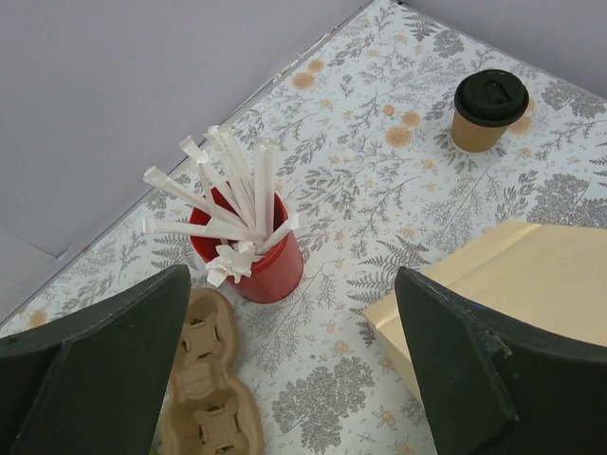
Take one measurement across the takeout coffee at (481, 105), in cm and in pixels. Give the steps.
True size ≈ 8.4 cm
Edges: (459, 85), (506, 129)
Size in the image = √((506 - 459)² + (129 - 85)²) = 64 px
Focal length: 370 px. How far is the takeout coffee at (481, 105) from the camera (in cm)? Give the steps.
Distance from the camera = focal length × true size / size in the image = 370 × 8.4 / 64 = 48.6 cm
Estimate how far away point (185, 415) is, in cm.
42.9
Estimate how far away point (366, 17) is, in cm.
70.0
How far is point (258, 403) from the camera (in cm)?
45.9
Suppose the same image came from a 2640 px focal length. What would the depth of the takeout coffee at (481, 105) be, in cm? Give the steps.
Distance from the camera = focal length × true size / size in the image = 2640 × 8.4 / 64 = 346.5 cm
